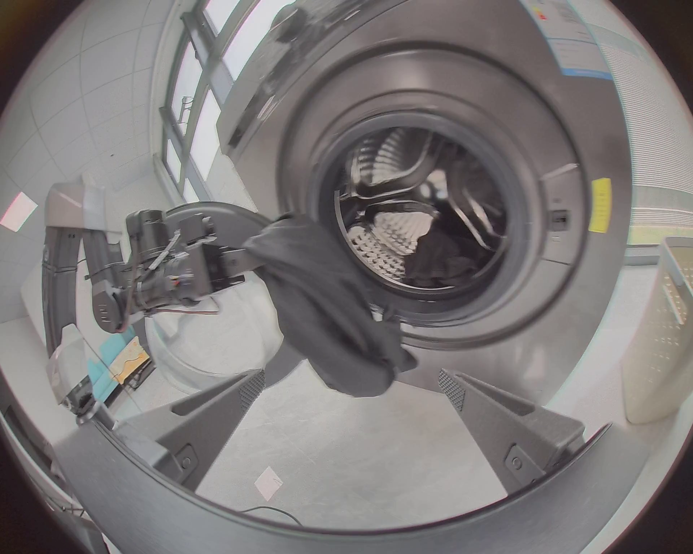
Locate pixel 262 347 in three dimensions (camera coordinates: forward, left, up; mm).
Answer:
(284, 140, -117)

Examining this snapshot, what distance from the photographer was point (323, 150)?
8.70 inches

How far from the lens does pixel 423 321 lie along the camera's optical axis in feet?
1.03

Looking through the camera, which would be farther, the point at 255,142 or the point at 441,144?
the point at 441,144

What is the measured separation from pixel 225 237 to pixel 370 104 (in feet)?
0.98

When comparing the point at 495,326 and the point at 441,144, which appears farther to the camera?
the point at 441,144

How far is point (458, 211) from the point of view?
1.324ft

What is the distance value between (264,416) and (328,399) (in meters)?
0.29

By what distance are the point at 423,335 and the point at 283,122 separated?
426 millimetres

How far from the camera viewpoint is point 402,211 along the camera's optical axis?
511 mm

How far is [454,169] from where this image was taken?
35.8cm

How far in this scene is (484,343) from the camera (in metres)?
0.26

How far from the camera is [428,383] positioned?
0.43m

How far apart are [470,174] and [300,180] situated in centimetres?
37.0

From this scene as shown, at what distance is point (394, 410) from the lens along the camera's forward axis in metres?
0.46

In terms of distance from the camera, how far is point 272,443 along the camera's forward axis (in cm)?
48.4

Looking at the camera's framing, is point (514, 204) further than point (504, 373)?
No

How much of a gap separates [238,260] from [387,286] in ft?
0.95

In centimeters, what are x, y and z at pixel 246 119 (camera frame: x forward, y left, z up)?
(23.1, 16.7, 26.4)

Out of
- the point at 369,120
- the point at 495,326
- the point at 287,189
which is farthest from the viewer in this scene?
the point at 287,189

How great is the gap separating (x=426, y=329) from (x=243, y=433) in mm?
793

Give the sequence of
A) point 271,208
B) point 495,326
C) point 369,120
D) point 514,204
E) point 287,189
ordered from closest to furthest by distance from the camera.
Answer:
point 514,204 < point 369,120 < point 495,326 < point 287,189 < point 271,208

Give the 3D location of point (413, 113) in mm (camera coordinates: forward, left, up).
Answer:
(142, -65, 162)
